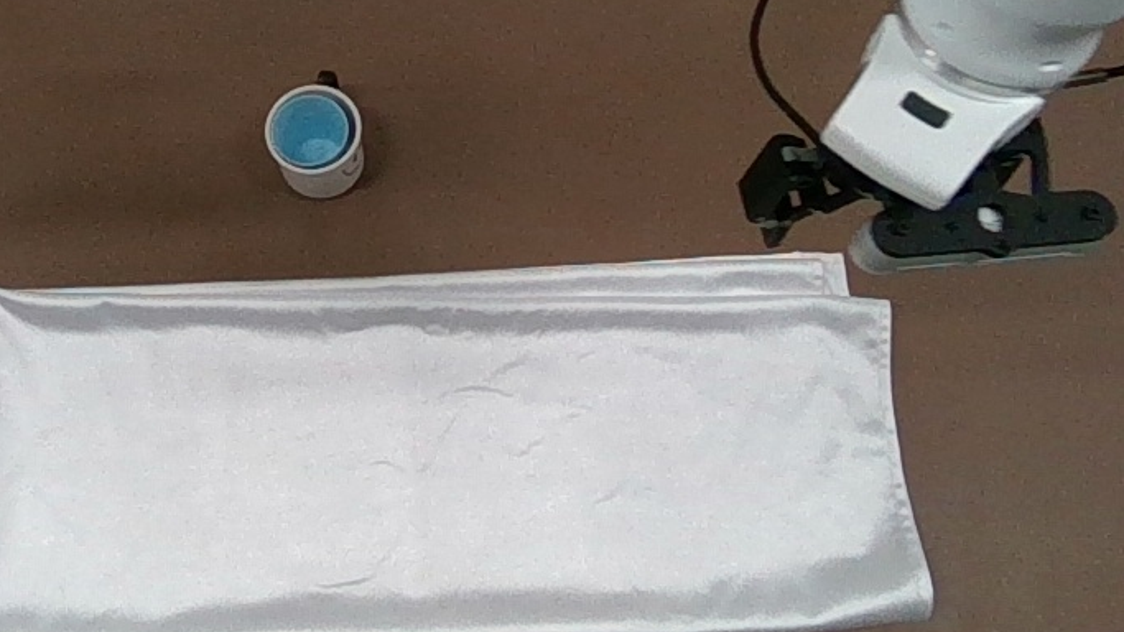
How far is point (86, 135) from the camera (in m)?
1.172
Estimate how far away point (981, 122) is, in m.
0.483
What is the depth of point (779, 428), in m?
1.034
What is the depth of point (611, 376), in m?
1.059
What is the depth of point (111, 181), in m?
1.150
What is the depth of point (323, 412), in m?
1.054
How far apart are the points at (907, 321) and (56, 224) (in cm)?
87.0
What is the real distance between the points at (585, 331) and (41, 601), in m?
0.570
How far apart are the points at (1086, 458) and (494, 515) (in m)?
0.566
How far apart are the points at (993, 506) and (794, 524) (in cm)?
18.9
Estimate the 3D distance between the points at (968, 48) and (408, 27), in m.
0.785
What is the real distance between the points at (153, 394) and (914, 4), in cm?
79.8
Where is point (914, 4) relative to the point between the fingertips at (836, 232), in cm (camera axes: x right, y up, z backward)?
-4.5, 10.6, 20.4
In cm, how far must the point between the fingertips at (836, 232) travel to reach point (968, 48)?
24.0
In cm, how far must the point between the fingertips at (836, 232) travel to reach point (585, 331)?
40.2
